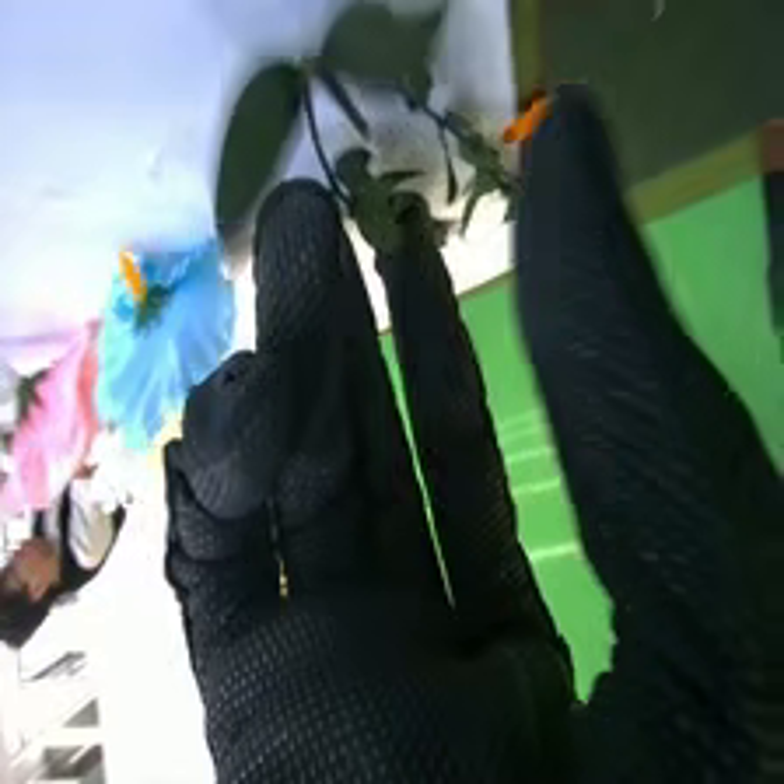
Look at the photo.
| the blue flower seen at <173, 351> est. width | 38 mm |
